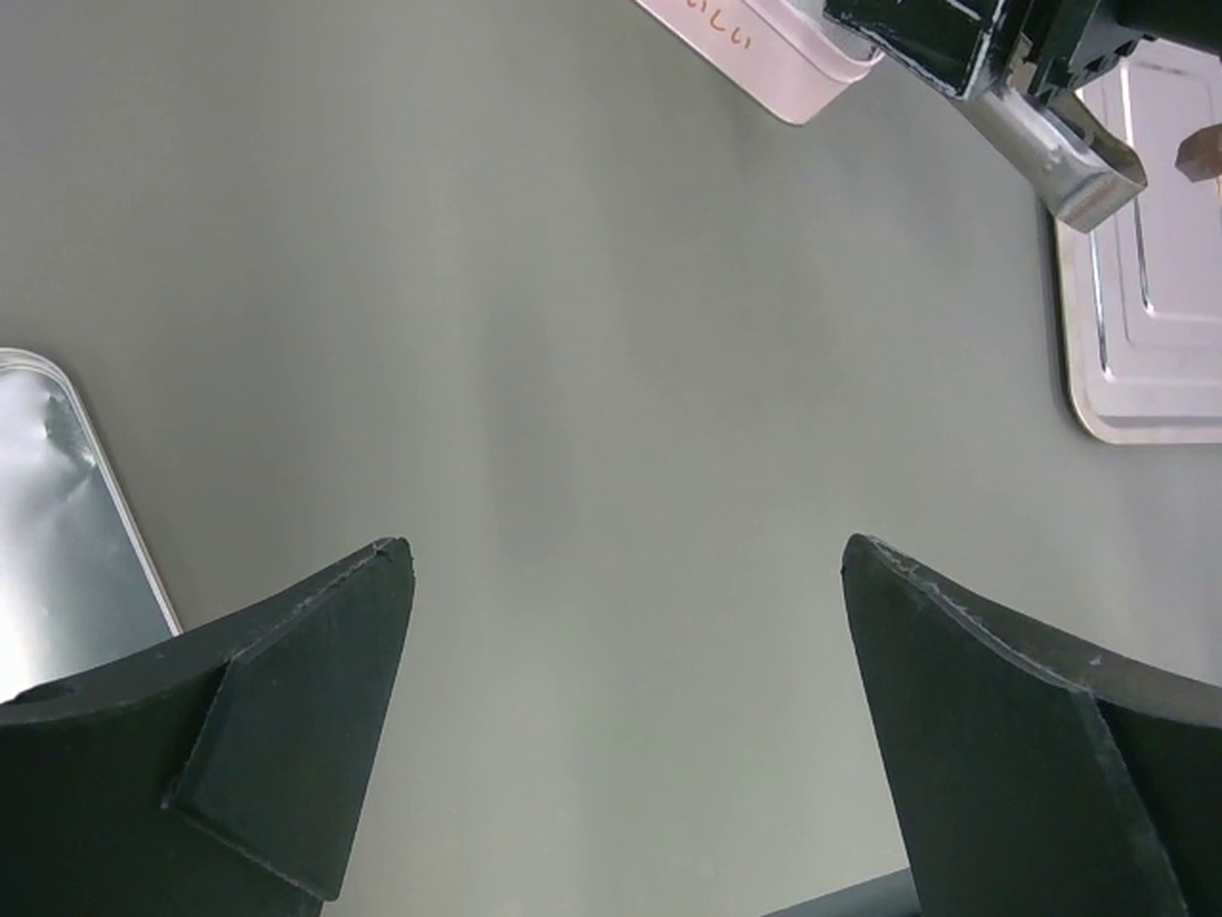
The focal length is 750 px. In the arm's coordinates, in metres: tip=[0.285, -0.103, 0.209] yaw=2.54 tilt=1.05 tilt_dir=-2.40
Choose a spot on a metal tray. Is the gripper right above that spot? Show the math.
Metal tray: pixel (83, 593)
Going straight down, the gripper lands at: (478, 560)
Gap right in the image ≈ -0.146 m
Gap up in the image ≈ -0.013 m
Image right, in the arm's axes = (cos(yaw), sin(yaw)) = (cos(2.54), sin(2.54)) = (-0.824, 0.566)
Image up, in the arm's axes = (-sin(yaw), cos(yaw)) = (-0.566, -0.824)
Move = gap right × image right + gap up × image up = -0.146 × (-0.824, 0.566) + (-0.013) × (-0.566, -0.824) = (0.128, -0.072) m
Target = tip + move = (0.285, -0.103) + (0.128, -0.072) = (0.413, -0.175) m
Distance to move = √(0.128² + (-0.072)²) = 0.147 m
Lined up (within 0.02 m)? 0.147 ≥ 0.02, so no
